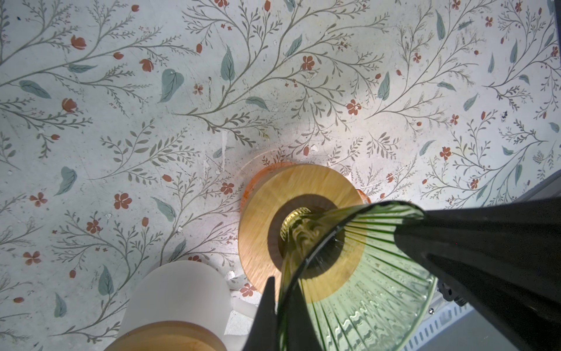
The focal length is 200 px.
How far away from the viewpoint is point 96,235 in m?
0.20

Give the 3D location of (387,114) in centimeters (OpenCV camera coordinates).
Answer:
(14.1, -7.5, 26.0)

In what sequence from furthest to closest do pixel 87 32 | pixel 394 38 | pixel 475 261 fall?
pixel 394 38 → pixel 87 32 → pixel 475 261

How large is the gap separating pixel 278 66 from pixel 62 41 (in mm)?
198

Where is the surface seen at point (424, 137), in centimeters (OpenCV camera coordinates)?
(20.3, -5.1, 27.7)

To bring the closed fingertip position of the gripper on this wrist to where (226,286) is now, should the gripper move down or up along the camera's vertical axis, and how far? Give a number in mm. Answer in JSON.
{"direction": "down", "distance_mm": 65}

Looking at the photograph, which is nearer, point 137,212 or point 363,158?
point 137,212

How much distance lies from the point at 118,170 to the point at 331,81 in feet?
0.82

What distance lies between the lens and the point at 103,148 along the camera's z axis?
7.60 inches

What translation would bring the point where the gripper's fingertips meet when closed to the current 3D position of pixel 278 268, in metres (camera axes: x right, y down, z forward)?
(0.000, 0.012, 0.048)

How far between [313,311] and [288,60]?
0.23 m

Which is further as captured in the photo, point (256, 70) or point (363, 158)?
point (363, 158)

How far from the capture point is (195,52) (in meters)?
0.20

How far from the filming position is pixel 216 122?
8.42 inches

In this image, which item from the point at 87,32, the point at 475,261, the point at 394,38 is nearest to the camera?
the point at 475,261

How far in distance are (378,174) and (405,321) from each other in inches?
7.15

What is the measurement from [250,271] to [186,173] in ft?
0.42

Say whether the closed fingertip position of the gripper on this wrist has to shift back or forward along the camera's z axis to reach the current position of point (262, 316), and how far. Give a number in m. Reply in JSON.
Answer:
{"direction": "back", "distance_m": 0.024}

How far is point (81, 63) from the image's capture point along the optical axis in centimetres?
18.1

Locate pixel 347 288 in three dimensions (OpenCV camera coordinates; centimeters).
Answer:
(4.9, 7.6, 14.2)

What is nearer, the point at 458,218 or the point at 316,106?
the point at 458,218

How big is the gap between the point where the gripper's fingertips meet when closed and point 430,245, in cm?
7.4

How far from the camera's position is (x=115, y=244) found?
20.6cm

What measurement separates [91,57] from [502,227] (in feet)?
1.01

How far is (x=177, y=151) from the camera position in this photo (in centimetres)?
20.9

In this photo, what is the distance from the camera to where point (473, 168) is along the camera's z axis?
0.30 metres

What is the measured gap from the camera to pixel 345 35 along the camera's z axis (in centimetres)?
23.4
